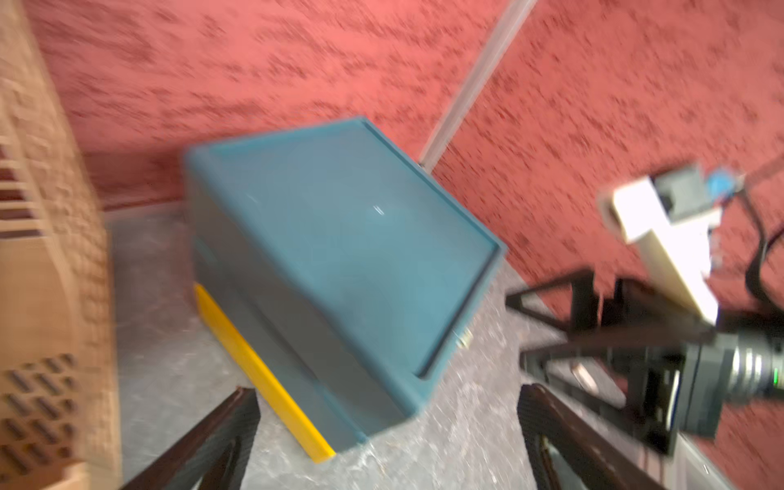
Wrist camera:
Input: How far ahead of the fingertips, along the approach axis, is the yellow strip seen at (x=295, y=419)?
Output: 9.9 cm.
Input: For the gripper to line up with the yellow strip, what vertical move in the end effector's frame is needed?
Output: Down by 16.8 cm.
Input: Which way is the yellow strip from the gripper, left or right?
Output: Left.
